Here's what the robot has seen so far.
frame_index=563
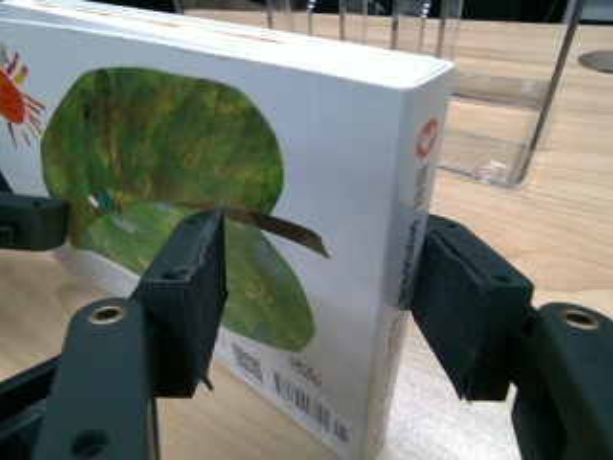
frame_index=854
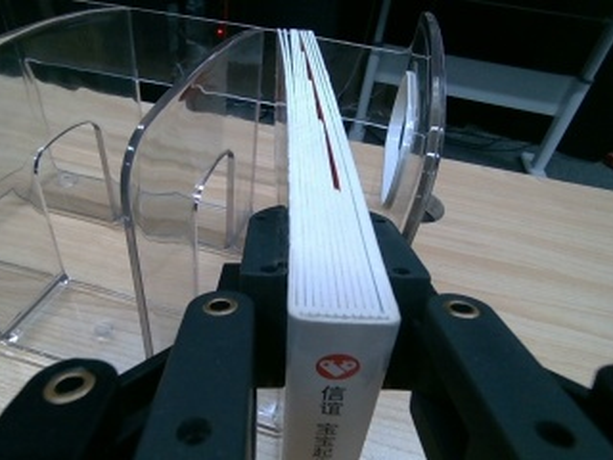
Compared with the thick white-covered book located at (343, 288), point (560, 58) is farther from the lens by 58.5 inches.
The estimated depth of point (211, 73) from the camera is 6.3 inches.
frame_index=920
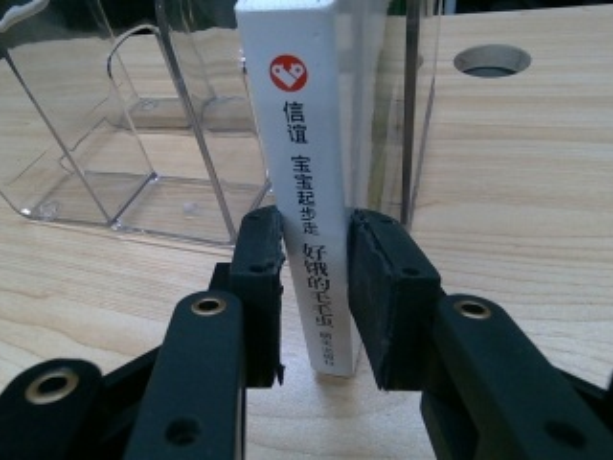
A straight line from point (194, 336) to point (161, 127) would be 10.9 inches long.
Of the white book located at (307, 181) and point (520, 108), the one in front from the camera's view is the white book located at (307, 181).
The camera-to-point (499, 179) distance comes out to 8.7 inches.
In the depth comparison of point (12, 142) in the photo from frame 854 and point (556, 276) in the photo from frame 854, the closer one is point (12, 142) in the photo from frame 854.
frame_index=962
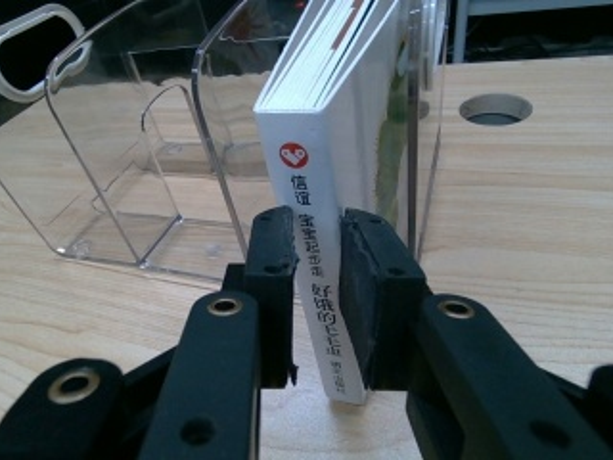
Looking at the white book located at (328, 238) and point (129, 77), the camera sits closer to the white book located at (328, 238).
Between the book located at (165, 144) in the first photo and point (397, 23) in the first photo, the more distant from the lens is point (397, 23) in the first photo.
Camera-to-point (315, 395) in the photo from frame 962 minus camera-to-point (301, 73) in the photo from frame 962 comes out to 3.3 inches.
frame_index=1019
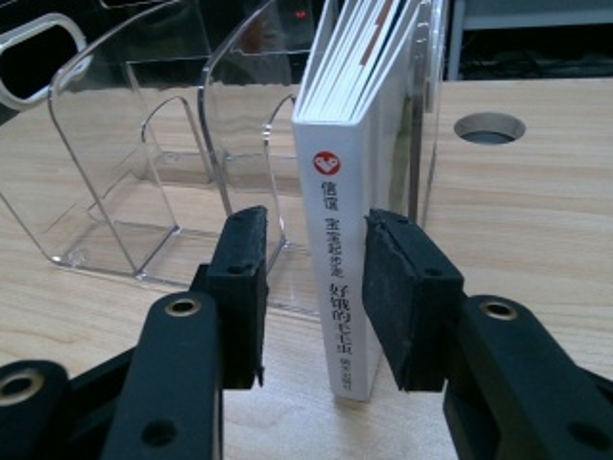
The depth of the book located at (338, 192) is 3.8 inches.
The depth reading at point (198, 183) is 12.9 inches.
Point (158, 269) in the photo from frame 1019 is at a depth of 10.1 inches.
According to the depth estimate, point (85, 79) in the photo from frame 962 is 7.7 inches from the camera.
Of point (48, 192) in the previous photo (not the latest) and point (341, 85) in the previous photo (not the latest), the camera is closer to point (341, 85) in the previous photo (not the latest).
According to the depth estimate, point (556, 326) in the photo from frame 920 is 6.4 inches from the camera.
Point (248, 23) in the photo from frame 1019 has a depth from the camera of 7.1 inches.
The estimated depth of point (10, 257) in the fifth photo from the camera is 11.5 inches.
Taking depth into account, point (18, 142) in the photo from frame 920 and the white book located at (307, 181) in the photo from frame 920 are 9.6 inches apart.
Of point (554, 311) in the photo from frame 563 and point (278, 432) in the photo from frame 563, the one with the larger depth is point (278, 432) in the photo from frame 563.
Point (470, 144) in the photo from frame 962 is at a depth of 11.6 inches.
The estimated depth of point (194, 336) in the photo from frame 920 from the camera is 2.5 inches.
